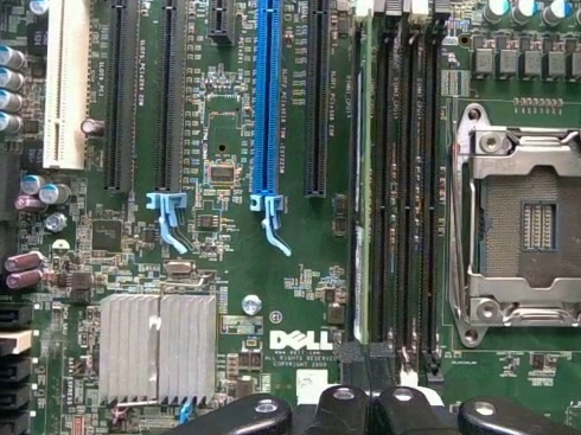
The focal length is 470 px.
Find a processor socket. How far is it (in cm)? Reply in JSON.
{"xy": [538, 219], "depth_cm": 19.8}
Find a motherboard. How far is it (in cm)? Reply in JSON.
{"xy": [236, 285], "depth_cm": 19.6}
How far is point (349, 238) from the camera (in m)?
0.196
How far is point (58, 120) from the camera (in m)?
0.182
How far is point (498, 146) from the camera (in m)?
0.195
